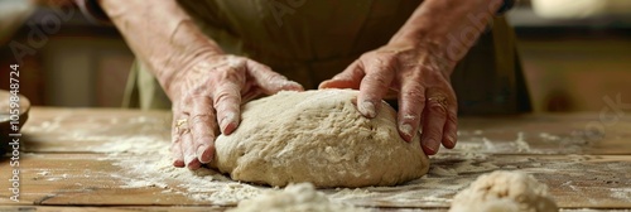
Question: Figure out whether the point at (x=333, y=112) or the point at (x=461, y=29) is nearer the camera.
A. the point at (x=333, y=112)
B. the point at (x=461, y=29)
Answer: A. the point at (x=333, y=112)

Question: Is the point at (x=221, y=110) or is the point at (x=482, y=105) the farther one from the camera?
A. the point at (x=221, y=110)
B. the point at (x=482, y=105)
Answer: B. the point at (x=482, y=105)

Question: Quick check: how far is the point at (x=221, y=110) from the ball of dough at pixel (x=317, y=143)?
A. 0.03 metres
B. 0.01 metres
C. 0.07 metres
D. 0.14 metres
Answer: D. 0.14 metres

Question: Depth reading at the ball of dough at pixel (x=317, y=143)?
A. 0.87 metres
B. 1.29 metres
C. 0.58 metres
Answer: B. 1.29 metres

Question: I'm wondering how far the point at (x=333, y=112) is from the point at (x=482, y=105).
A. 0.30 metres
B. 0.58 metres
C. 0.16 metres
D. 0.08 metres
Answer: B. 0.58 metres

